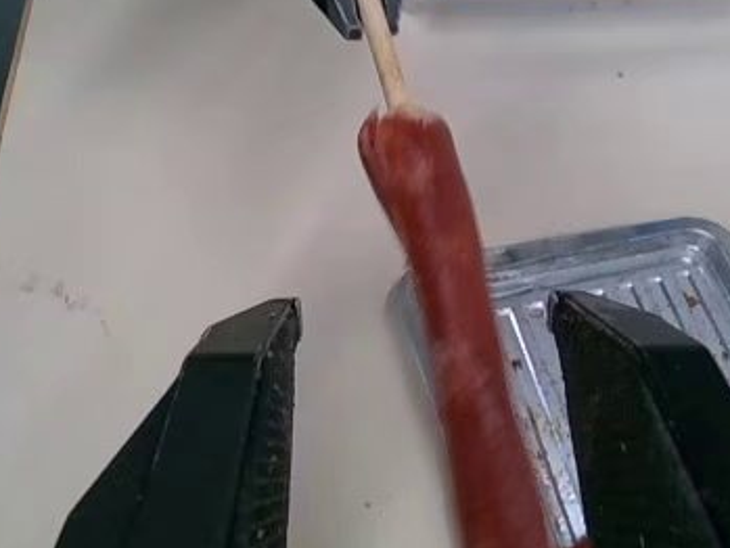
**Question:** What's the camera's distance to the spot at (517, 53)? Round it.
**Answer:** The camera depth at the spot at (517, 53) is 36 cm.

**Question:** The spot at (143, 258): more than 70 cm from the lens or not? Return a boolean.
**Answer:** false

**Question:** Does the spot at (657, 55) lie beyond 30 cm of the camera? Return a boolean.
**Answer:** true

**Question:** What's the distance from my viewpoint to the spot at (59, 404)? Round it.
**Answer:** From where the picture was taken, the spot at (59, 404) is about 28 cm away.

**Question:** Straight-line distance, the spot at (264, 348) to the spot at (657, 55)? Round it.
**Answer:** Measured in 3D, the distance from the spot at (264, 348) to the spot at (657, 55) is 34 cm.

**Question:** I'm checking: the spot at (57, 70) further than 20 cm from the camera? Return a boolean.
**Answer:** true

